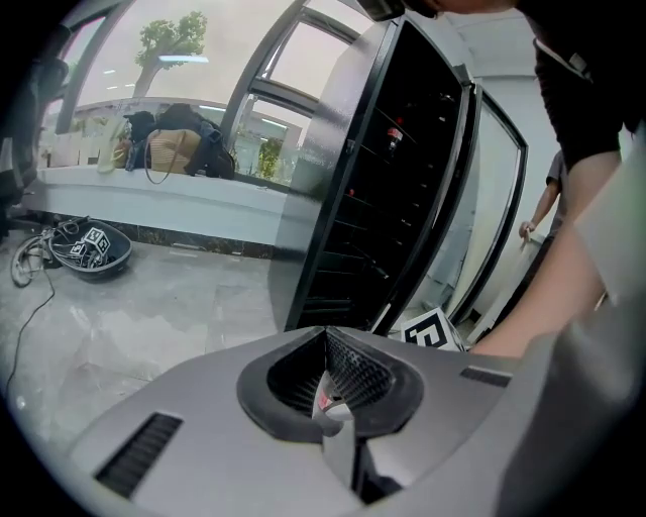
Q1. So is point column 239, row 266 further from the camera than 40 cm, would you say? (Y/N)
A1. Y

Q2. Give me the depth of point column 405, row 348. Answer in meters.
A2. 0.070 m

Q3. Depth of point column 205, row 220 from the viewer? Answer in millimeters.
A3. 658 mm

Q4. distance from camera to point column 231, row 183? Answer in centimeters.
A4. 67.1 cm

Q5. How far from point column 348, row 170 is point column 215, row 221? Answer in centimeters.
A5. 74.1 cm

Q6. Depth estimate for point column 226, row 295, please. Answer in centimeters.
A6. 53.4 cm

